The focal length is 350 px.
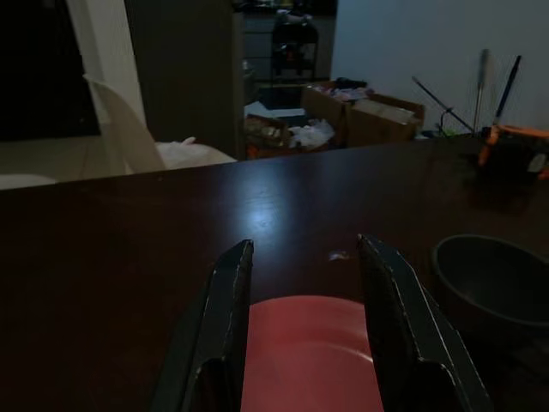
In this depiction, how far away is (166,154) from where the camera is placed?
3.404 ft

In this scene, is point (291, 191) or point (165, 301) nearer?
point (165, 301)

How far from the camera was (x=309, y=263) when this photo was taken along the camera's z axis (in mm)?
349

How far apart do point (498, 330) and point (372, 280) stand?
7.57 inches

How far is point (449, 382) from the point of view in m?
0.063

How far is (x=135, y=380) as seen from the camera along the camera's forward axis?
0.240 m

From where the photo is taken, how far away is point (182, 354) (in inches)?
2.67

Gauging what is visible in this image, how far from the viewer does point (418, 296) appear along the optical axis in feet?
0.252

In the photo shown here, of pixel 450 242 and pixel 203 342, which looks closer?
pixel 203 342

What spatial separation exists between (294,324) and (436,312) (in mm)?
212

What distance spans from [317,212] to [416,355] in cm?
37.2

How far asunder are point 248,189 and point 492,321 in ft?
1.073

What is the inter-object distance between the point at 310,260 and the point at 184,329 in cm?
28.8

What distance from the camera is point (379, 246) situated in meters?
0.097

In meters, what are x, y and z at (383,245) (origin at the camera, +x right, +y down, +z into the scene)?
(0.029, 0.010, 0.097)

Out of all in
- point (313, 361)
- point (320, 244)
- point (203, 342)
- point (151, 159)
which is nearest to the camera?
point (203, 342)

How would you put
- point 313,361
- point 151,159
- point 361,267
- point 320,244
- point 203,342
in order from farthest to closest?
point 151,159
point 320,244
point 313,361
point 361,267
point 203,342

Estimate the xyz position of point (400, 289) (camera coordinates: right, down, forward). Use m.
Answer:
(0.027, 0.018, 0.079)

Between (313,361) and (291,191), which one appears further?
(291,191)

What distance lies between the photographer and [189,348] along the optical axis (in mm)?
68

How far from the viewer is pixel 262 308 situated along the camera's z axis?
0.934 feet

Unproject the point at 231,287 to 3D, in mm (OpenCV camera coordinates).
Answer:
(-10, 18, 80)

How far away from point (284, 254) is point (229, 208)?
4.45 inches
